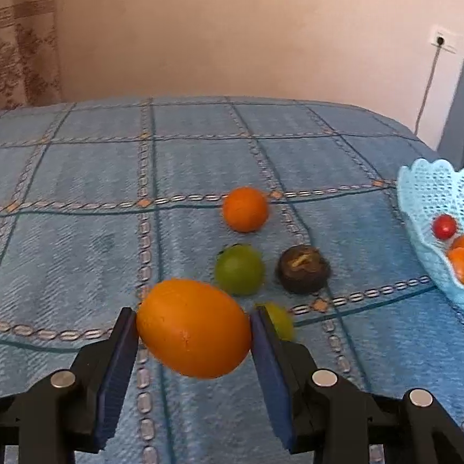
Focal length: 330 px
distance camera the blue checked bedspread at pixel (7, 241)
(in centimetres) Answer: ~25 centimetres
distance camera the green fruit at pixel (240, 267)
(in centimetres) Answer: ~21 centimetres
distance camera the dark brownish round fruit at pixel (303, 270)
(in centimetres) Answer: ~22 centimetres
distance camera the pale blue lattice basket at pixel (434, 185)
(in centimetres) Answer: ~28 centimetres
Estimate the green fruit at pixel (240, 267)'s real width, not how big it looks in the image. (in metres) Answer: ~0.03 metres
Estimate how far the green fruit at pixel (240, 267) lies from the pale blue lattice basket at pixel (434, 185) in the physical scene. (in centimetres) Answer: ~25 centimetres
